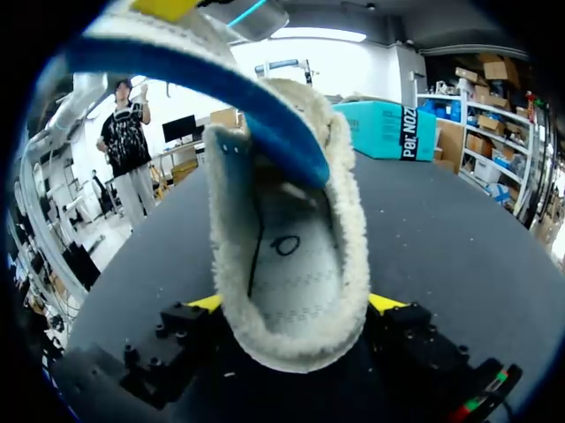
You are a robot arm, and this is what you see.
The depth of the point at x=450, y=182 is 11.0 in.
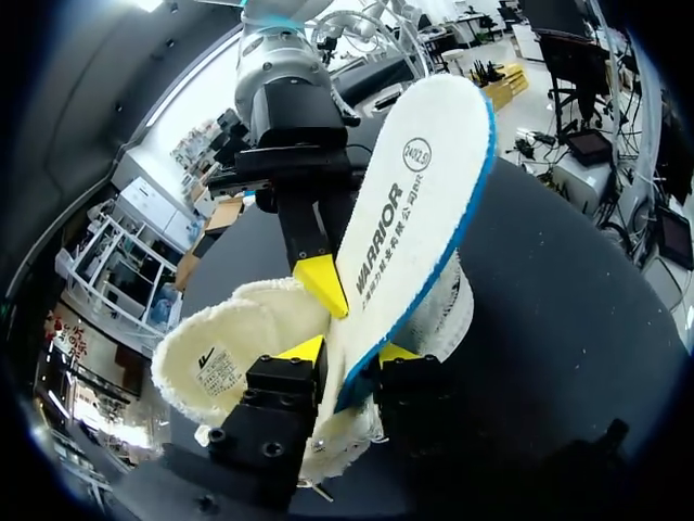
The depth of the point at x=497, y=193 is 7.1 in.
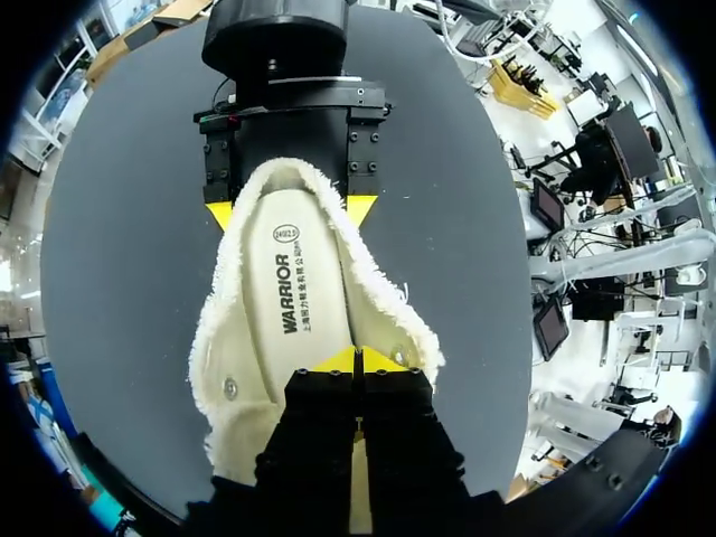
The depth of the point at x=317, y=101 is 4.6 in.
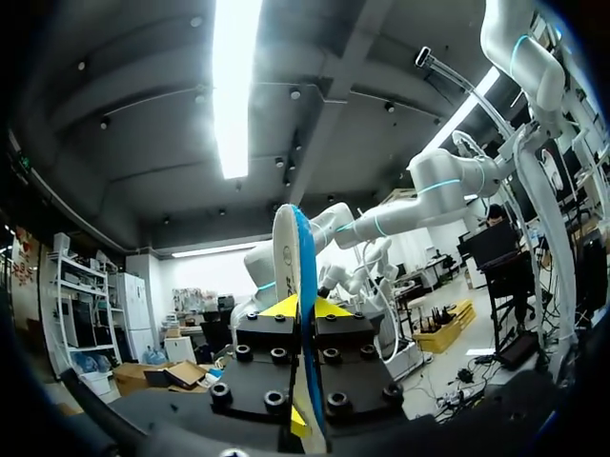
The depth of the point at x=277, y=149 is 127.5 in.
